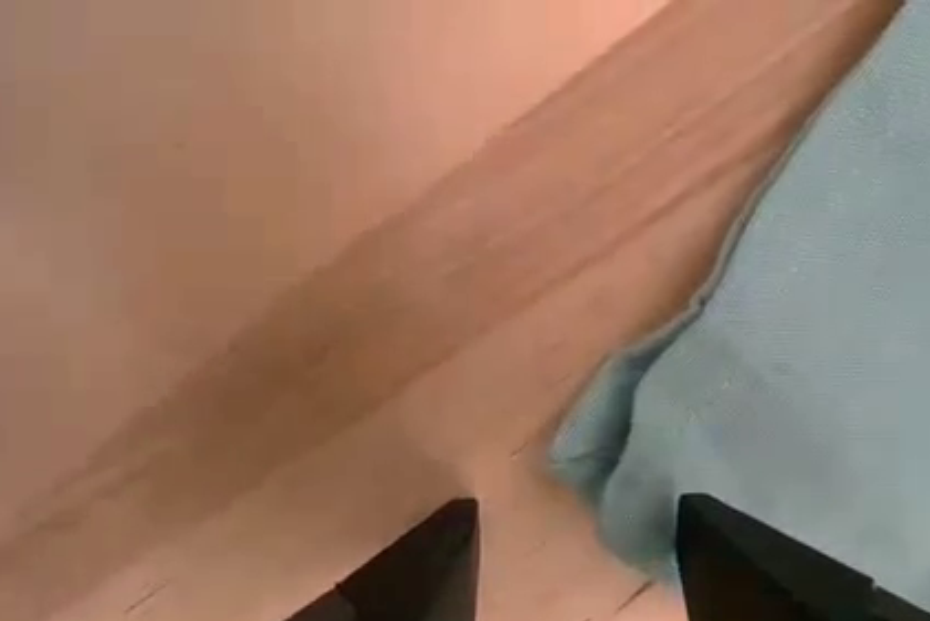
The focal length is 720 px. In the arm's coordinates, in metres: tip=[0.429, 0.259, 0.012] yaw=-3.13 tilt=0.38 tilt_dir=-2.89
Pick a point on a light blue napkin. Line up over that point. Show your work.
Light blue napkin: at (924, 385)
Where the gripper would land: (574, 522)
Error right in the picture ≈ 0.067 m
Error up in the picture ≈ 0.017 m
Picture right, in the arm's axes = (cos(yaw), sin(yaw)) = (cos(-3.13), sin(-3.13)) = (-1.000, -0.012)
Picture up, in the arm's axes = (-sin(yaw), cos(yaw)) = (0.012, -1.000)
Move = error right × picture right + error up × picture up = 0.067 × (-1.000, -0.012) + 0.017 × (0.012, -1.000) = (-0.067, -0.018) m
New position = tip + move = (0.429, 0.259) + (-0.067, -0.018) = (0.362, 0.241) m
Length of the move = √((-0.067)² + (-0.018)²) = 0.069 m
Lined up to begin with (within 0.02 m)? 0.069 ≥ 0.02, so no
